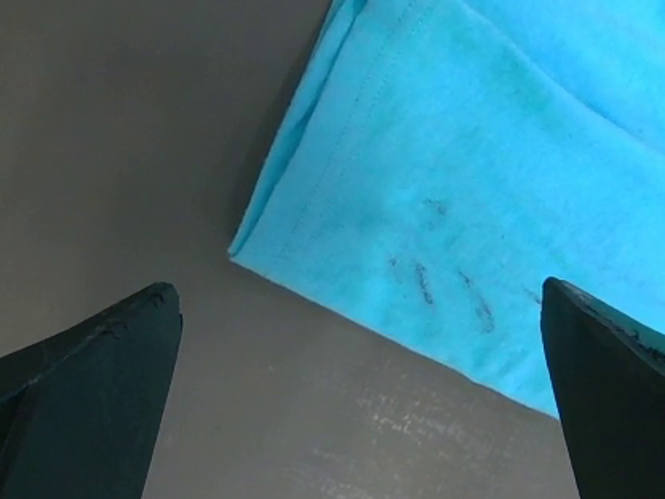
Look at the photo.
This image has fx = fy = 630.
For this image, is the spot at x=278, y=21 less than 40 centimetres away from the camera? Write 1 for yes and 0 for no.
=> 1
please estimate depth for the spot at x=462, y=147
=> 21.7 centimetres
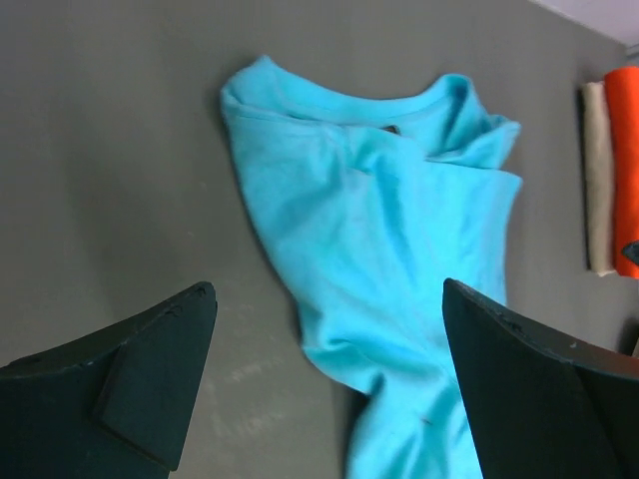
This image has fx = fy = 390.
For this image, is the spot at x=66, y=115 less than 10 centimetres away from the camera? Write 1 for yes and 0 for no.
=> 0
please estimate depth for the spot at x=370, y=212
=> 24.1 centimetres
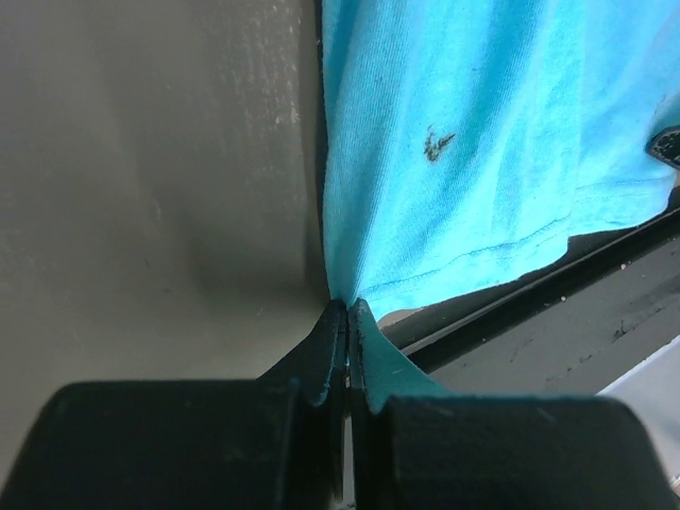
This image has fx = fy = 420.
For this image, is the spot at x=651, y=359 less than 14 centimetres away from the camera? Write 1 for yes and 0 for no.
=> 0
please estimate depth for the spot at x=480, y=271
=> 16.4 centimetres
